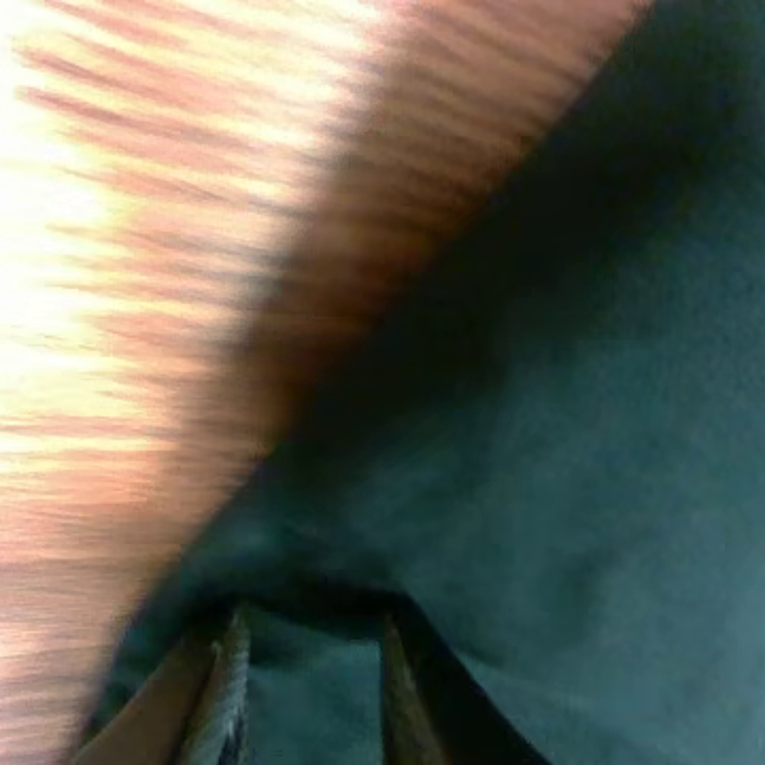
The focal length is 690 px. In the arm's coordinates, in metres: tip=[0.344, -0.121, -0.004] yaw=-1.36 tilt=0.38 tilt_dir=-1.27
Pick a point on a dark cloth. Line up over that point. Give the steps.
Dark cloth: pixel (640, 453)
Going straight down, the gripper lands at: (302, 612)
Offset right in the image ≈ 0.059 m
Offset up in the image ≈ 0.013 m
Image right, in the arm's axes = (cos(yaw), sin(yaw)) = (cos(-1.36), sin(-1.36)) = (0.209, -0.978)
Image up, in the arm's axes = (-sin(yaw), cos(yaw)) = (0.978, 0.209)
Move = offset right × image right + offset up × image up = 0.059 × (0.209, -0.978) + 0.013 × (0.978, 0.209) = (0.025, -0.055) m
Goal = tip + move = (0.344, -0.121) + (0.025, -0.055) = (0.369, -0.176) m
Length of the move = √(0.025² + (-0.055)²) = 0.060 m
Lined up before moving (within 0.02 m)? 0.060 ≥ 0.02, so no
